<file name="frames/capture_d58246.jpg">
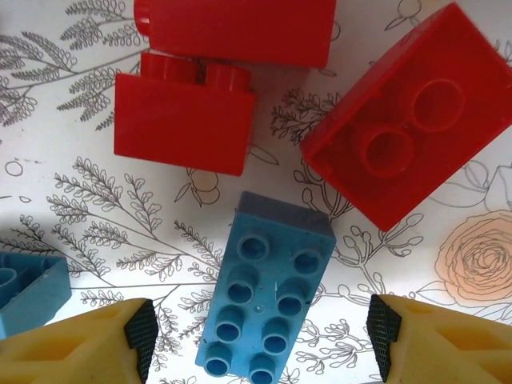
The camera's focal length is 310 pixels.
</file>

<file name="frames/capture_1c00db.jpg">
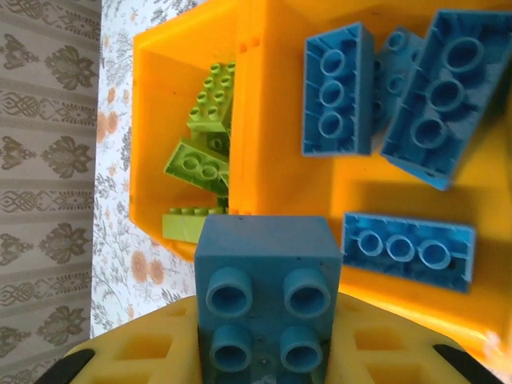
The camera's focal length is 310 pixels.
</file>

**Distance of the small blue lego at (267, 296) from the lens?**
Roughly 69 millimetres.

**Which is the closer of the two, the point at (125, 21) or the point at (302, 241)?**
The point at (302, 241).

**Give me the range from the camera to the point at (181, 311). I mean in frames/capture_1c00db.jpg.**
Roughly 80 millimetres.

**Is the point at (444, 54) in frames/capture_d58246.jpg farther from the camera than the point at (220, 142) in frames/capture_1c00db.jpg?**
No.

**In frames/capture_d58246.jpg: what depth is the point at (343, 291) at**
Roughly 121 millimetres.

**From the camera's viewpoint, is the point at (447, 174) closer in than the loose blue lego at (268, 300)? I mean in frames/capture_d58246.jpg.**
Yes.

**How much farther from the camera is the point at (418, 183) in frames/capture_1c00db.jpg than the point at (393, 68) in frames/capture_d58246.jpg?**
103 millimetres.

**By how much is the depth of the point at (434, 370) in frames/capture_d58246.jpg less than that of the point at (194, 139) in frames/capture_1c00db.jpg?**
184 millimetres.

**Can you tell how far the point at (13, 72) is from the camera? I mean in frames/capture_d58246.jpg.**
Roughly 100 millimetres.

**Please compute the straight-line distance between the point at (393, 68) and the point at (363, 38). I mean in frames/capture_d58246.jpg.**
Roughly 25 millimetres.

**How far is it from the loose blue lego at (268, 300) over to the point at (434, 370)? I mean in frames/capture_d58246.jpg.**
Roughly 53 millimetres.

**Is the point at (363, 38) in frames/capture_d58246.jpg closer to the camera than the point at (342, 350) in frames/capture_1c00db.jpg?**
No.

